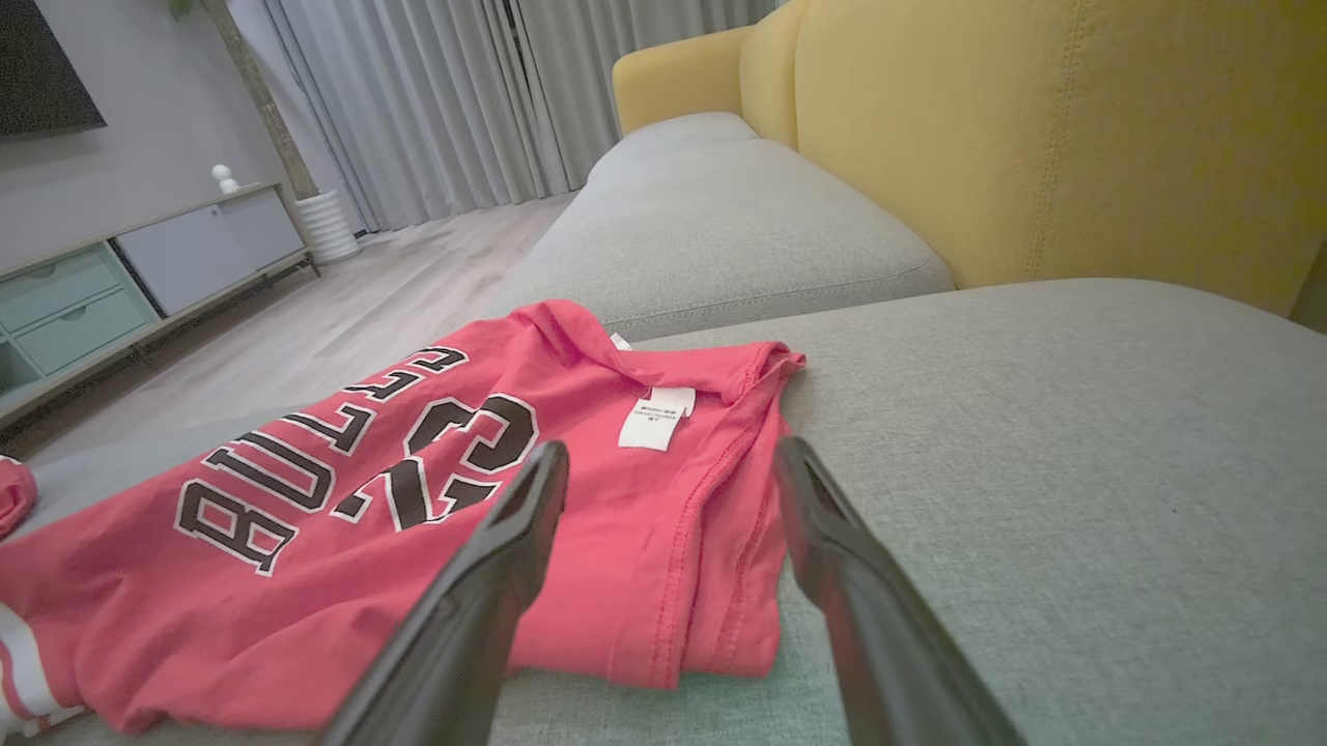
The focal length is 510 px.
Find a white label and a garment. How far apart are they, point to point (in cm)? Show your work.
White label: pixel (651, 421), depth ~ 25.4 cm
Garment: pixel (209, 599), depth ~ 20.1 cm
Gap across the image ~ 19.2 cm
Depth gap = 25.4 - 20.1 = 5.3 cm
Straight-line distance = sqrt(gap across the image**2 + depth gap**2) = sqrt(19.2**2 + 5.3**2) = 19.9 cm
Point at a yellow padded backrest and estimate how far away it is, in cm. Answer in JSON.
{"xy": [1080, 136], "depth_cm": 40.7}
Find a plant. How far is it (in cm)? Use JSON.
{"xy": [292, 162], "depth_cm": 276.2}
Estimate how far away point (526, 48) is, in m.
3.006
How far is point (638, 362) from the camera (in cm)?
30.1
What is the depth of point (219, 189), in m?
2.518
